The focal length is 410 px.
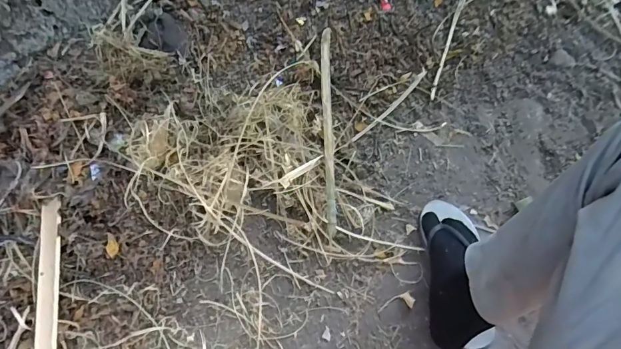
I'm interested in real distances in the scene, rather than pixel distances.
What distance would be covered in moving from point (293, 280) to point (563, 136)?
0.62 m

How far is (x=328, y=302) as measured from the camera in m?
0.72

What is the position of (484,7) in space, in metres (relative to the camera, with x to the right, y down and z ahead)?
(0.407, -0.390, 0.951)

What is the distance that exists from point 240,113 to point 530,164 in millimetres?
578

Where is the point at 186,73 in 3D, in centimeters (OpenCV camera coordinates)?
(-25.0, -20.5, 82.4)

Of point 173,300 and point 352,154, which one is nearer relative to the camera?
point 173,300

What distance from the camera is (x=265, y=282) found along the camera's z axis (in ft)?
2.41

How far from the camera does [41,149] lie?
0.73 m

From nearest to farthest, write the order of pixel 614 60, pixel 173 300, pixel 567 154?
pixel 173 300
pixel 567 154
pixel 614 60

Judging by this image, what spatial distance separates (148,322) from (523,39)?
0.98 metres

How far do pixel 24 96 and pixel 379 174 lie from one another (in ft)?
2.26

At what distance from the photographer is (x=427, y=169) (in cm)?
82.8

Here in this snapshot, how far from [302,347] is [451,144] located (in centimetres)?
49.3

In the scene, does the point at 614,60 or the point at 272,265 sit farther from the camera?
the point at 614,60

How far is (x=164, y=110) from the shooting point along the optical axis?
779mm

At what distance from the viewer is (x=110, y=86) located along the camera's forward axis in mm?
737

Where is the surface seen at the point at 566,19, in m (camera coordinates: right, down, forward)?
(0.614, -0.372, 0.978)

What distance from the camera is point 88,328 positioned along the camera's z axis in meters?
0.69

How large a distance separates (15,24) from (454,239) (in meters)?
0.86

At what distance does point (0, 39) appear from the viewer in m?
0.72

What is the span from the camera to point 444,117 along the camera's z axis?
87.0cm

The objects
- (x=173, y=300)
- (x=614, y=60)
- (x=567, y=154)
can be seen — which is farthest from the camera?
(x=614, y=60)

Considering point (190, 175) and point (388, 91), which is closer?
point (190, 175)
